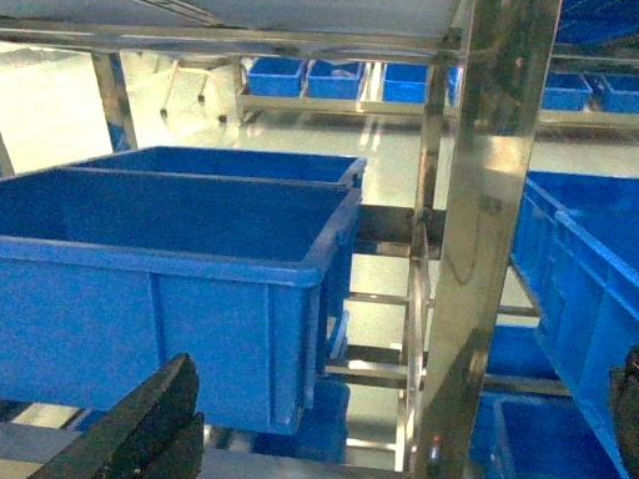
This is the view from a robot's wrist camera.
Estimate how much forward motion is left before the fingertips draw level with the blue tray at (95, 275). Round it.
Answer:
Roughly 28 centimeters ahead of the tips.
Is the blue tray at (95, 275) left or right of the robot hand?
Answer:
That's left.
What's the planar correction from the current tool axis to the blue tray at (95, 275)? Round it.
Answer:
You'd move 23 centimeters to the left and 16 centimeters down.
